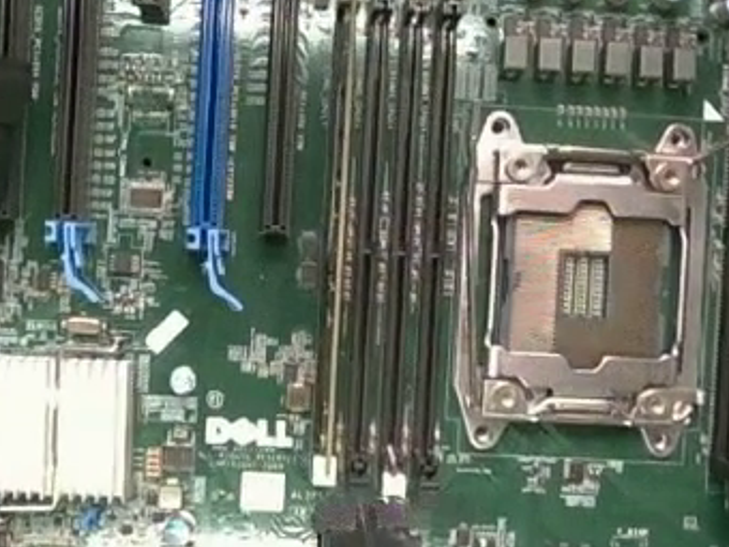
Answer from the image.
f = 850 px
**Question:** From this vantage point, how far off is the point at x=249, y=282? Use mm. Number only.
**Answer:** 258

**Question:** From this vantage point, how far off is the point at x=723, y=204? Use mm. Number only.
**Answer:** 271

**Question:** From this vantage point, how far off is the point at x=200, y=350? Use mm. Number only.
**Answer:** 257

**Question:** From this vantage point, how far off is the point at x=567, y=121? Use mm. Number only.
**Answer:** 265

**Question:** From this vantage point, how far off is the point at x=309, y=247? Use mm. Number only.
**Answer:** 258

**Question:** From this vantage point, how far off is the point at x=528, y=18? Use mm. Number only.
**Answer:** 264

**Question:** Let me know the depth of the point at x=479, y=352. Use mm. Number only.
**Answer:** 262

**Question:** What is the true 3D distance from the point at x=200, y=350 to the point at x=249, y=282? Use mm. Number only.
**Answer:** 26

